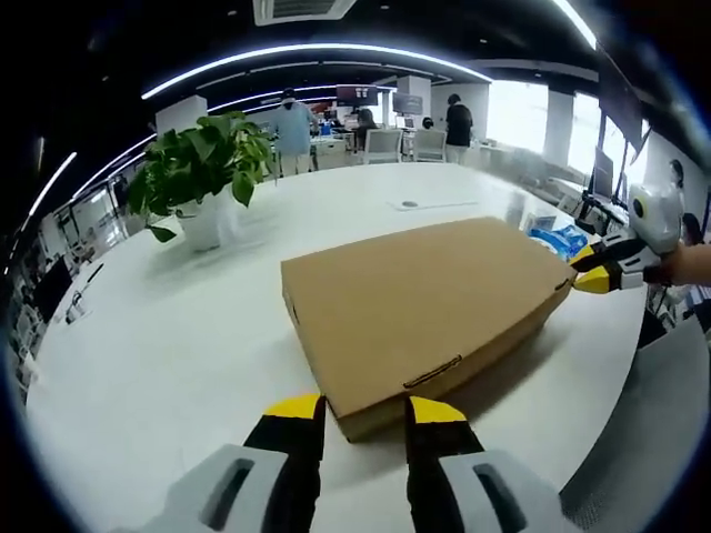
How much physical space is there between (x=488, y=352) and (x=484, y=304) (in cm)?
3.6

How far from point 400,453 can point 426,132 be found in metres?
3.369

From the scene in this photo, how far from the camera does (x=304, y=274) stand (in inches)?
7.60

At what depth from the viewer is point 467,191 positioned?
0.695 m

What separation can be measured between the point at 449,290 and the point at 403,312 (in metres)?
0.044

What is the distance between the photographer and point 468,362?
13.6 cm

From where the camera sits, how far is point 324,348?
0.451 feet

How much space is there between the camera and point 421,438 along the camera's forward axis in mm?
68

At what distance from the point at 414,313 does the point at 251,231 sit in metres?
0.469

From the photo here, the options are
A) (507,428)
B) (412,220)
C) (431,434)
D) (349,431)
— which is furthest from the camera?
(412,220)

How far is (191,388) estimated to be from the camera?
0.196 meters

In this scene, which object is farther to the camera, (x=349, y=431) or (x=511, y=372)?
(x=511, y=372)

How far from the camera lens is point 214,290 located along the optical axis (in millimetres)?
327

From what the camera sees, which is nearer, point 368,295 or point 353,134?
point 368,295

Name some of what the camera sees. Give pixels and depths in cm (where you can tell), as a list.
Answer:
- white table (157, 344)
- shut brown cardboard shoe box (428, 305): 16.1 cm
- potted plant (199, 167): 28.6 cm

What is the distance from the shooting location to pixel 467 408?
186 millimetres

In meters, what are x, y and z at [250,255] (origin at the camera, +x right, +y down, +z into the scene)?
(-0.219, -0.066, 0.401)

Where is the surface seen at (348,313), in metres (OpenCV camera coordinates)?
(-0.013, 0.016, 0.157)
